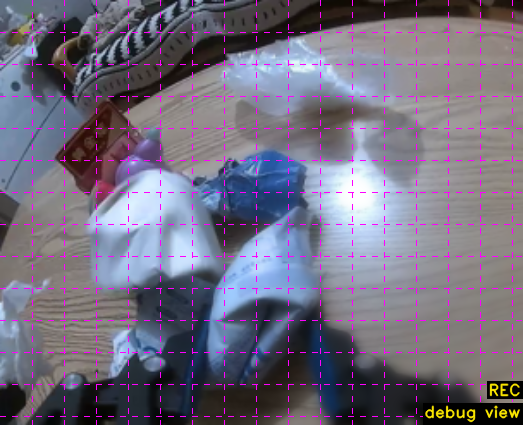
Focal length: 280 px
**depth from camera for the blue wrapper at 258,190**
5.4 inches.

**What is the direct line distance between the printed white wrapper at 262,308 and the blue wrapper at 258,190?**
2.4 inches.

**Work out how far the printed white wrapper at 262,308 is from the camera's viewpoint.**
3.8 inches.

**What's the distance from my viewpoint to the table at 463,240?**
4.6 inches.

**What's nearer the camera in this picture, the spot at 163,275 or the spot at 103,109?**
The spot at 163,275.

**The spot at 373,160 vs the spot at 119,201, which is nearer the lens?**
The spot at 119,201.

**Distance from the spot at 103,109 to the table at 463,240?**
9.2 inches.

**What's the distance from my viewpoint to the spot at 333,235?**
5.8 inches.

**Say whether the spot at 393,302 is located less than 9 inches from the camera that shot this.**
Yes.

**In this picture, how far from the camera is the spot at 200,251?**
4.3 inches.

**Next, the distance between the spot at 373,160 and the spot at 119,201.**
5.8 inches.

